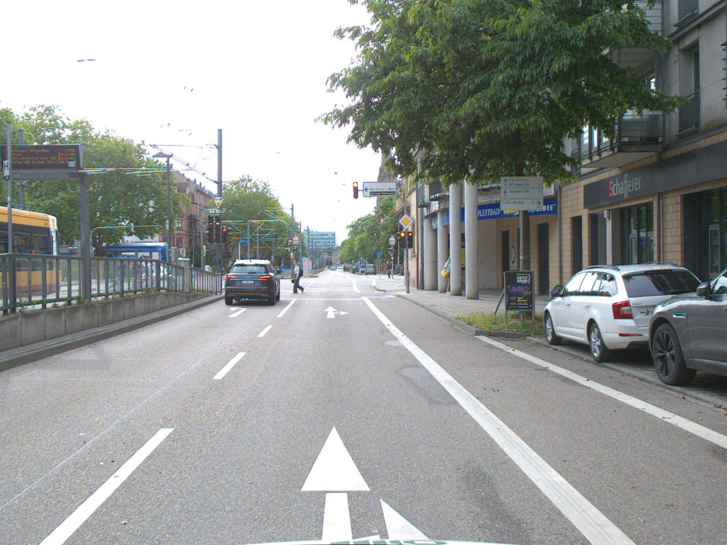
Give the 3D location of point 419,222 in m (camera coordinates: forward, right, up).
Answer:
(41.19, 3.15, 2.66)

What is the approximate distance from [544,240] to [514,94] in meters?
18.9

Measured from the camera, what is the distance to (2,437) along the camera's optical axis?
6.38 meters

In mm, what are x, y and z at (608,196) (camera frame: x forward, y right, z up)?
(24064, 7984, 2357)

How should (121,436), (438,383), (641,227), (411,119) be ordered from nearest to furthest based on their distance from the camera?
(121,436) → (438,383) → (411,119) → (641,227)

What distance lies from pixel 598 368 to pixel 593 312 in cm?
122

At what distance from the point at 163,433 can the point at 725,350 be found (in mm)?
6054

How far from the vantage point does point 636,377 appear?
1023cm

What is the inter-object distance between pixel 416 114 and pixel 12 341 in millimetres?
9106

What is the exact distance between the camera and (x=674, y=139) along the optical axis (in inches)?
781

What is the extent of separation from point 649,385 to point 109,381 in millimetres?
6903

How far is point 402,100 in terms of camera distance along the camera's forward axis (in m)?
15.7

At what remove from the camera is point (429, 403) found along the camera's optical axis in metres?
8.15

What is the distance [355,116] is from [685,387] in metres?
10.5

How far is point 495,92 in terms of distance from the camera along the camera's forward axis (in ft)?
47.2

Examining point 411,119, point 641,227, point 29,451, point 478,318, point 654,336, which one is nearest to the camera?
point 29,451

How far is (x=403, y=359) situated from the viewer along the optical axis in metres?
11.9

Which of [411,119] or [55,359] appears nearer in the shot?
[55,359]

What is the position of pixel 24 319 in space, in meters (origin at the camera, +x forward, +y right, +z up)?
(11.92, -5.56, -0.74)

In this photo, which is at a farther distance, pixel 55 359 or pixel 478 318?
pixel 478 318

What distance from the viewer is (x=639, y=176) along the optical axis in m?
21.5

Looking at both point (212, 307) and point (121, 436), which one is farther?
point (212, 307)

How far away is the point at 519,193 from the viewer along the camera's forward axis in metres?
17.2
